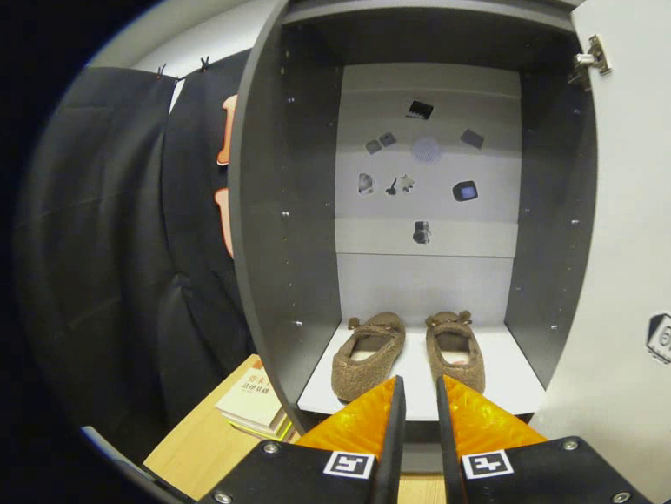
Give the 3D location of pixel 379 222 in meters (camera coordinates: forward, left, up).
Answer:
(0.508, -0.078, 0.061)

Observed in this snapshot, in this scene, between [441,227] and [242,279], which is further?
[441,227]

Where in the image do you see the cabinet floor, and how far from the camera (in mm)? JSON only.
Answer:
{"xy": [510, 376], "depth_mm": 312}

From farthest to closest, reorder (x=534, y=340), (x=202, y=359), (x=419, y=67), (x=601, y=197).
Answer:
(x=202, y=359), (x=419, y=67), (x=534, y=340), (x=601, y=197)

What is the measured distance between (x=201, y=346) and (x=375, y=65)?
1129 millimetres

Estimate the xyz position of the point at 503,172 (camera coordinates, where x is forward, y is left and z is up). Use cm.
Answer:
(42.5, -28.9, 16.9)

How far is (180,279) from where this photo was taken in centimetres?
92.7

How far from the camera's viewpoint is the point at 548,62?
235mm

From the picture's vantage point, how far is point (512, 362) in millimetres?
345

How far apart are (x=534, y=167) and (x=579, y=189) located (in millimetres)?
158

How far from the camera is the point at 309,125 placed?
37.6 cm

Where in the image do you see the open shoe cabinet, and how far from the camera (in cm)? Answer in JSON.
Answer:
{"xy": [291, 198], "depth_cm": 35.7}

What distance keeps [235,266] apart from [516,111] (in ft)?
1.76

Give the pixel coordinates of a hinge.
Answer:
(594,58)

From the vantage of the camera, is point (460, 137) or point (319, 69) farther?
point (460, 137)

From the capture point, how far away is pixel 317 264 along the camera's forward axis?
0.45 meters

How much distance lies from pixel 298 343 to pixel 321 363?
73 millimetres

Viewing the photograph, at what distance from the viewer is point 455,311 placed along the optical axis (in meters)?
0.50

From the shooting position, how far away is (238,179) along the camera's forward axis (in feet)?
0.83

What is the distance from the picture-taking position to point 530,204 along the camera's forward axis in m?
0.37
